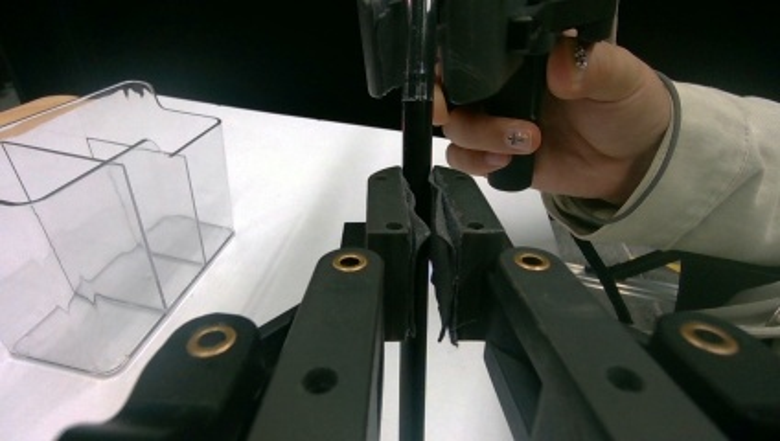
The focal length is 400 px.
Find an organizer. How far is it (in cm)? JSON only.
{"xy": [118, 214], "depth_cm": 17.5}
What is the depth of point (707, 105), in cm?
19.4
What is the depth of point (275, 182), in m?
0.359
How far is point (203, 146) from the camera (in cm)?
22.7
